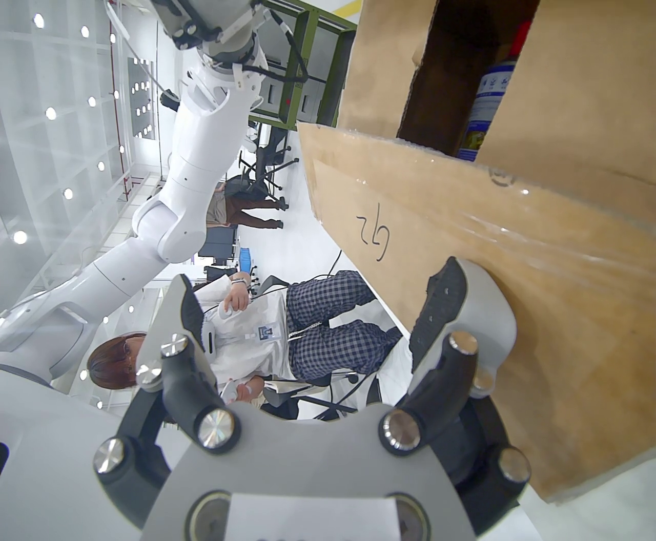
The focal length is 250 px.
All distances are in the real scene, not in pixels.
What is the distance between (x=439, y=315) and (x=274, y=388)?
1.03 meters

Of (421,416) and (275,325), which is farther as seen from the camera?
(275,325)

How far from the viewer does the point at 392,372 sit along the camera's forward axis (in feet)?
2.57

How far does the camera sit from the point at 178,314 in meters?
0.09

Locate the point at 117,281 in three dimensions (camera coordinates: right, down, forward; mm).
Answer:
(-364, 39, 437)

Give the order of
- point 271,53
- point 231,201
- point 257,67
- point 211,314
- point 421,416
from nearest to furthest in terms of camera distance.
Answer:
point 421,416
point 257,67
point 211,314
point 271,53
point 231,201

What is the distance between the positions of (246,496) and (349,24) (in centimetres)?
186.9

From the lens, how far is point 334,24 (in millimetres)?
1296

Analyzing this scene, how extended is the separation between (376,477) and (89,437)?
0.40 m

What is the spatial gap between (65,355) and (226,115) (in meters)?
0.48

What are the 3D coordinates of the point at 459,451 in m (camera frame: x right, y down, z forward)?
(0.041, 0.055, 0.066)

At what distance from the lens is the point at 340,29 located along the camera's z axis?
133.3 centimetres

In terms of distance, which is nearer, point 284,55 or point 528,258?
point 528,258

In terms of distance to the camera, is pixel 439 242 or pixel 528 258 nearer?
pixel 528 258

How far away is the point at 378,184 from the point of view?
0.455ft

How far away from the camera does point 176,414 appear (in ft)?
0.21

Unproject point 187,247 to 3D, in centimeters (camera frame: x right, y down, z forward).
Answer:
(-26.1, -2.5, 49.2)

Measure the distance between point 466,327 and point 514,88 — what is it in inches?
4.23

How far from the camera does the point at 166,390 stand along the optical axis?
6.8 cm

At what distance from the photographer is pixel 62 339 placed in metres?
0.39

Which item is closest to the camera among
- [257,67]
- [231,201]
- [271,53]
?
[257,67]

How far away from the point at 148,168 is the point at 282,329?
6633 millimetres

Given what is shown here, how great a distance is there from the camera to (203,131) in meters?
0.35
